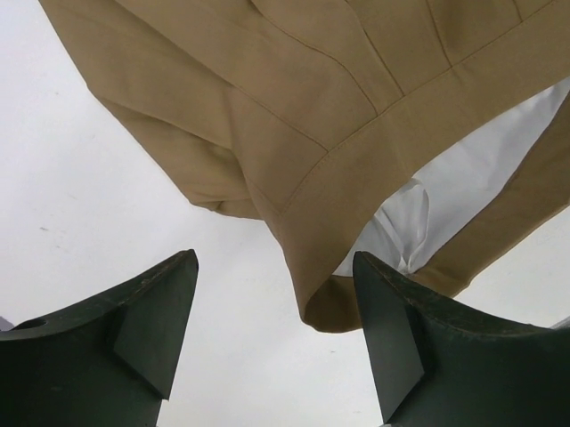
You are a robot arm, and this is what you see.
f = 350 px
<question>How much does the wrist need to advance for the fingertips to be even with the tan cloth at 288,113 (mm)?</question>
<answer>129 mm</answer>
